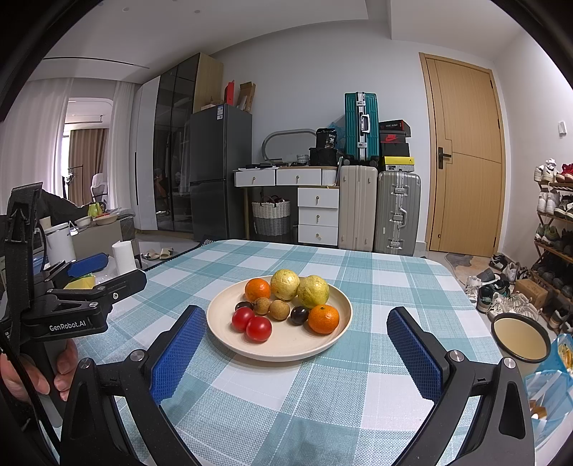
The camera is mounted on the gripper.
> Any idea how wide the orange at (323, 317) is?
38 millimetres
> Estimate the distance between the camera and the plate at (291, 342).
252 millimetres
